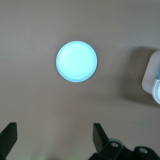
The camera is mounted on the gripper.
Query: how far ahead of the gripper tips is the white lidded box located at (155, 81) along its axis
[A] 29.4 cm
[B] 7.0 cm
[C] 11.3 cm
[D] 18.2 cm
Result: [A]
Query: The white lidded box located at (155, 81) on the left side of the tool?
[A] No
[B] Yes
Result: [A]
